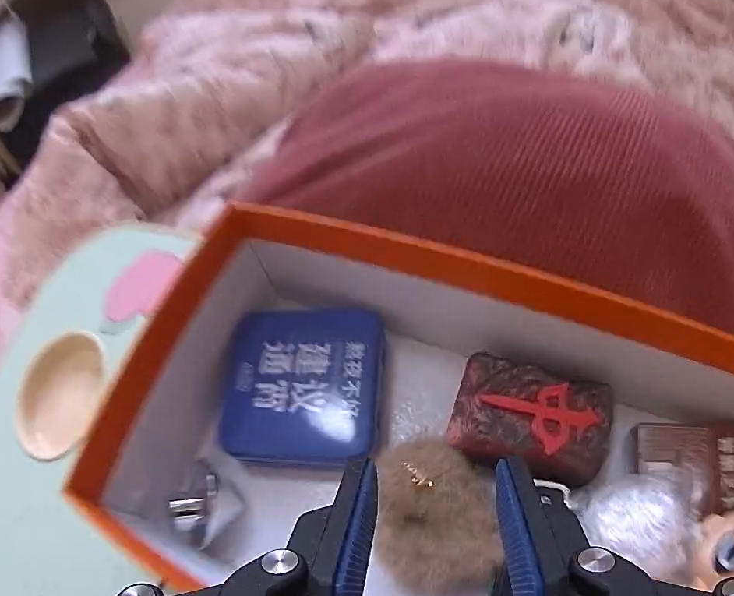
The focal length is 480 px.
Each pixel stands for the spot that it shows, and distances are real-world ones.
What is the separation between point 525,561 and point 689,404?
0.450ft

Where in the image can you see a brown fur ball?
[436,519]

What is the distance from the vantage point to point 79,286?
0.996 ft

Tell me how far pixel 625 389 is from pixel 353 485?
0.132m

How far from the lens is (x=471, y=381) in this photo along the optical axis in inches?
7.12

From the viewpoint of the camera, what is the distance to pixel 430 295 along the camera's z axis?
0.190m

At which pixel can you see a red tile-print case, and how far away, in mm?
(530, 417), 167 mm

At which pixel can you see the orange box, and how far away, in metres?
(514,277), 0.164 metres

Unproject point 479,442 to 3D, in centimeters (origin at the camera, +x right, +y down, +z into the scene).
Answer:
(4.1, 5.3, 16.7)

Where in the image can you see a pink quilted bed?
(475, 20)

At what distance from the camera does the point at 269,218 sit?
0.195 metres

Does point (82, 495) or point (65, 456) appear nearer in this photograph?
point (82, 495)

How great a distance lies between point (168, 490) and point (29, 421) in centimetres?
15.8

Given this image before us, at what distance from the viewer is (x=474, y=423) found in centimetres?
17.1

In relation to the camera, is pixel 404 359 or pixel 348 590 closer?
pixel 348 590

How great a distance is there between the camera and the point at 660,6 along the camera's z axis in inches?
23.13

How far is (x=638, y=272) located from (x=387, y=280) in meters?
0.114

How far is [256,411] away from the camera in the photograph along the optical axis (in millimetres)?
190

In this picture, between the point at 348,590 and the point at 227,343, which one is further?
the point at 227,343

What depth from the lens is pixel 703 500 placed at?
5.54 inches

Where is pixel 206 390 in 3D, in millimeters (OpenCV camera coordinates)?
(-71, 39, 199)

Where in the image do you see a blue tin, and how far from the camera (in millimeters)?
[304, 394], 191 millimeters
